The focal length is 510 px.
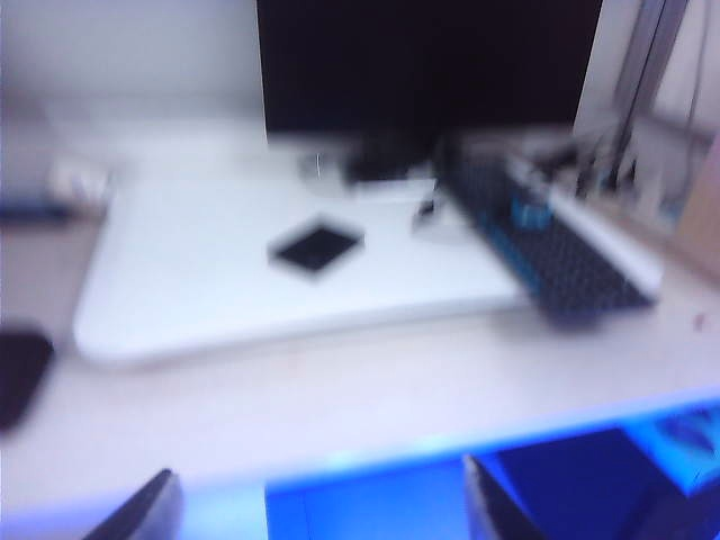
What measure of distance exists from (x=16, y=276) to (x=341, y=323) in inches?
17.23

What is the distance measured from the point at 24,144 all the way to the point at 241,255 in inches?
17.52

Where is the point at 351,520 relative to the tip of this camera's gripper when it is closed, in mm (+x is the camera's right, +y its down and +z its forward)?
(-33, 545, 1105)

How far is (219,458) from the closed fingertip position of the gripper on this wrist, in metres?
0.415

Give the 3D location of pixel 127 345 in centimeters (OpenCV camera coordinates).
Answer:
(-23.7, 7.3, 50.4)

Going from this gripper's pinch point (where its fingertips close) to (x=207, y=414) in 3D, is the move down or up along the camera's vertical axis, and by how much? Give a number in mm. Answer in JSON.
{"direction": "down", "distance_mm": 103}

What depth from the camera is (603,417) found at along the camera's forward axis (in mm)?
556

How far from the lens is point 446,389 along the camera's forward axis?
1.832 feet

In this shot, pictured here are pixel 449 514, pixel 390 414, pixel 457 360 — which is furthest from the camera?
pixel 449 514

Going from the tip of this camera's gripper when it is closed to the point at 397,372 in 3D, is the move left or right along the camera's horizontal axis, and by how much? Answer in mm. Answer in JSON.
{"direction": "right", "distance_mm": 41}

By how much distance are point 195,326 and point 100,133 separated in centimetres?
47.2

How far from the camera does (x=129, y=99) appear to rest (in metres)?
0.811

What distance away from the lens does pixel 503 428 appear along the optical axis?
523 millimetres

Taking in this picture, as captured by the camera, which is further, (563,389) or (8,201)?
(8,201)

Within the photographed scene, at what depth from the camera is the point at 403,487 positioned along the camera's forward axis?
50.30 inches

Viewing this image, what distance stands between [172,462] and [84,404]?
0.392 feet

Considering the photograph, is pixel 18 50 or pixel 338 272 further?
pixel 18 50

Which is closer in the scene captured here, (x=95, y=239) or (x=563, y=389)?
(x=563, y=389)

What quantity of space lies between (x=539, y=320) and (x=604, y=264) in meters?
0.107

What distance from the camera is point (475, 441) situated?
51.4 centimetres

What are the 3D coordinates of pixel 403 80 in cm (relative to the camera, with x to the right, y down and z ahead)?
(5.3, -29.9, 80.1)

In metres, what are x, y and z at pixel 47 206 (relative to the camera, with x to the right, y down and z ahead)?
(-0.489, -0.099, 0.780)

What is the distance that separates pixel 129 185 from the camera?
0.779 metres

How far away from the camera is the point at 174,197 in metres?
0.759

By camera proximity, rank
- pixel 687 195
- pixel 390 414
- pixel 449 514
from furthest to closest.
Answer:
pixel 449 514, pixel 687 195, pixel 390 414

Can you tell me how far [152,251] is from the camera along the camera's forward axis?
2.088 feet

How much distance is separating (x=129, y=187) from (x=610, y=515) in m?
1.010
